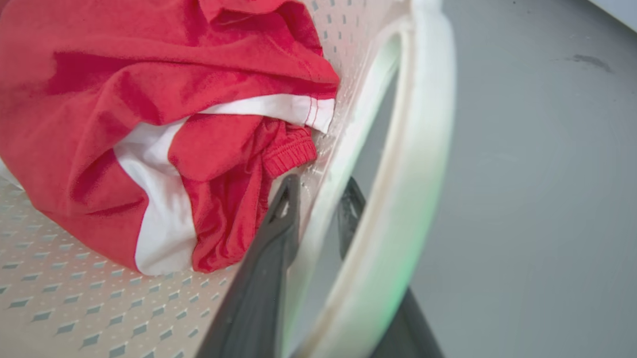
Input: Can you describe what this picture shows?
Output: A red garment with white stripes lies in a pale perforated basket on a grey surface, with dark gripper fingers at the basket's rim.
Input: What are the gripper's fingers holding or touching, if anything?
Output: The pale basket's rim
Input: How far back from the lens is pixel (615, 290), in centimeters? Tell me briefly.
Output: It's roughly 33.7 cm from the lens.
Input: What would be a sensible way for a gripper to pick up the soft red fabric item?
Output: Pinch a raised fold of the cloth and lift it slowly so it doesn't snag.
Input: what is distance of pixel (539, 0) to the camera
In centimeters, please. Tell me briefly.
Output: Somewhere near 36.2 cm.
Input: Does the garment seen at (118, 93) lie farther from the camera than pixel (610, 10)? (Y/N)
Output: N
